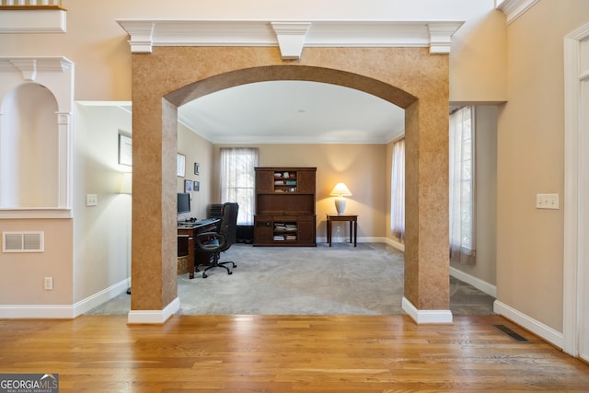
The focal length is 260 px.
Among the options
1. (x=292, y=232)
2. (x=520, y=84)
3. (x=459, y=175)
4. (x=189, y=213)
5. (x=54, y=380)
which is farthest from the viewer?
(x=292, y=232)

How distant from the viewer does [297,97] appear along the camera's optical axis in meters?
4.19

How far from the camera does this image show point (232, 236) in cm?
445

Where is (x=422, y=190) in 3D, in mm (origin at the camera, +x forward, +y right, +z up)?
(2430, 1179, 51)

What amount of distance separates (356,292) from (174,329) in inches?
79.7

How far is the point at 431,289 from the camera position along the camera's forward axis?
7.97 feet

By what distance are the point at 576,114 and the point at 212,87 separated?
3009 mm

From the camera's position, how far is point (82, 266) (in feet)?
8.64

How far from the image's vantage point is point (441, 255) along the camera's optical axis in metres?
2.42

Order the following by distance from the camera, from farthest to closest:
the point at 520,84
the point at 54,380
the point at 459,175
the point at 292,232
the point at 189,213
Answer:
the point at 292,232, the point at 189,213, the point at 459,175, the point at 520,84, the point at 54,380

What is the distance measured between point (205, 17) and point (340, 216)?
15.6ft

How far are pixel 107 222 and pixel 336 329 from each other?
2.73 meters

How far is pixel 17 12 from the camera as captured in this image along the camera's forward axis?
98.4 inches

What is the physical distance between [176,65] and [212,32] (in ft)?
1.47

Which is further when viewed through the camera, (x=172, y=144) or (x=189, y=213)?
(x=189, y=213)

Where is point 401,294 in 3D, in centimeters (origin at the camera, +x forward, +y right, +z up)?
(312, 126, -116)

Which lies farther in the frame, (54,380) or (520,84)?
(520,84)

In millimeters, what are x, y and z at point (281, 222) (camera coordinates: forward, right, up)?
(6523, -329, -636)

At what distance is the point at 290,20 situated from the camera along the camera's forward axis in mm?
2344

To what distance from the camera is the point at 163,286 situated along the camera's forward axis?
8.00ft

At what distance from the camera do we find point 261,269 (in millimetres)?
4312

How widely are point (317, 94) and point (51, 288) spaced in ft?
12.9
